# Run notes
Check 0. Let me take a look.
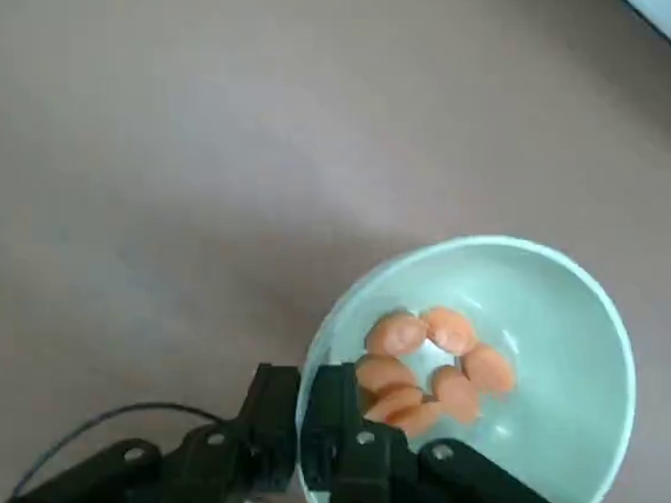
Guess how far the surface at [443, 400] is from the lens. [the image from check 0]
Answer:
18.5 centimetres
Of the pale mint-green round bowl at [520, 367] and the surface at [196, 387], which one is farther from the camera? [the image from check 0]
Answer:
the surface at [196, 387]
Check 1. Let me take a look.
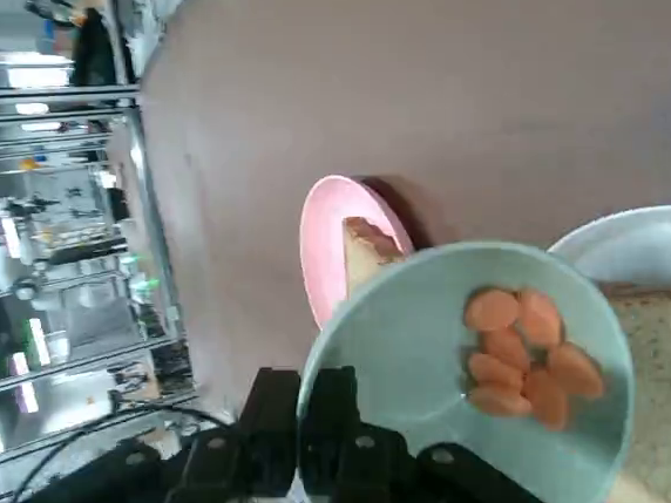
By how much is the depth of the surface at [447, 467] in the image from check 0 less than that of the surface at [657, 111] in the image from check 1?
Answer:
9.5 centimetres
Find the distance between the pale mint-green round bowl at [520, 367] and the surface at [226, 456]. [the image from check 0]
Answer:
13.1 centimetres
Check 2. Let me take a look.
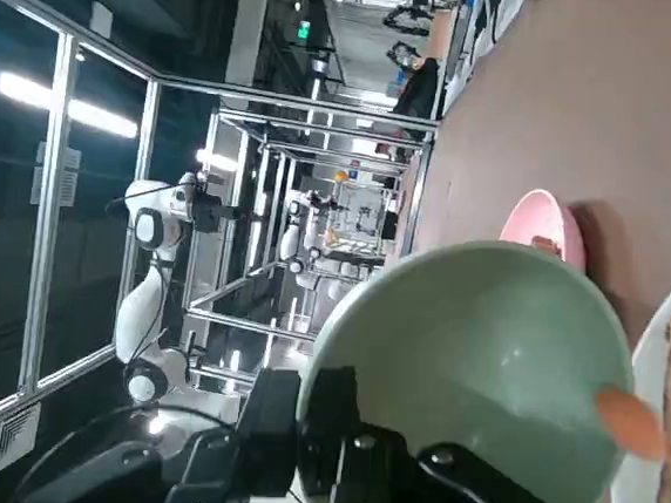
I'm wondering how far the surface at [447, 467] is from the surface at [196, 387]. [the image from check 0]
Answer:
20.9 centimetres
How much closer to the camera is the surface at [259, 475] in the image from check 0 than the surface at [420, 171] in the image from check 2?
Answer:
222.5 centimetres
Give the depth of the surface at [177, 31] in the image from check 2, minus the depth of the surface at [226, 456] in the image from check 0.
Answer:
391.5 centimetres
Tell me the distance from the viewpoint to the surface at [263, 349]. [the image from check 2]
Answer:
560.4 centimetres
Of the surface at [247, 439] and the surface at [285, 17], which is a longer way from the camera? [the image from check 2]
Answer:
the surface at [285, 17]
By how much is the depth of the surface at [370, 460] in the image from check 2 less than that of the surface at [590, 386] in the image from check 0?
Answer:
6.8 centimetres
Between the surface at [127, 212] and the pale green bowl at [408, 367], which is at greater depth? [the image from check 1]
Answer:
the surface at [127, 212]
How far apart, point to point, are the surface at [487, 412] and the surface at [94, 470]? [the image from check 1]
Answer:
14.6 centimetres
